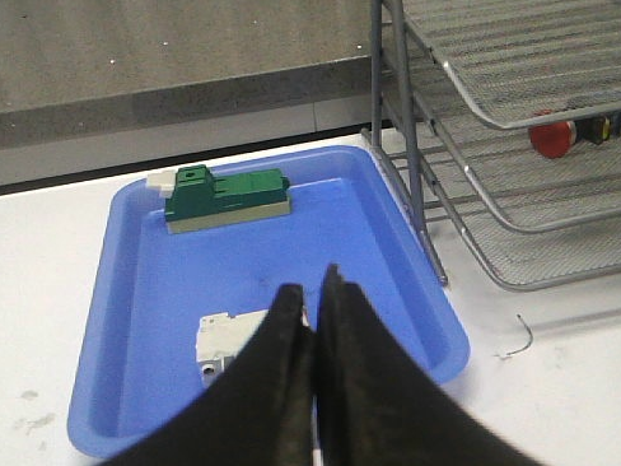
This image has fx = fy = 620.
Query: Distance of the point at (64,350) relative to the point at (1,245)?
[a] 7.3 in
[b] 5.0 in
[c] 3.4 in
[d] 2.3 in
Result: a
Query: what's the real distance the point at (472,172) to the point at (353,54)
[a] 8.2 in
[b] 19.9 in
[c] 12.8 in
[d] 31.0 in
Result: c
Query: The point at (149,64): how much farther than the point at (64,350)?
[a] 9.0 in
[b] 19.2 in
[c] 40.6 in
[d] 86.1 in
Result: a
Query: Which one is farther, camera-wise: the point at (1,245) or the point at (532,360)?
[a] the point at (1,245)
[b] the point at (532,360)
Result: a
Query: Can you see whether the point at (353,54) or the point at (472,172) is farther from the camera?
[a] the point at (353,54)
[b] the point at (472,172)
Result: a
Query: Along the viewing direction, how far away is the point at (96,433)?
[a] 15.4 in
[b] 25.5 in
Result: a
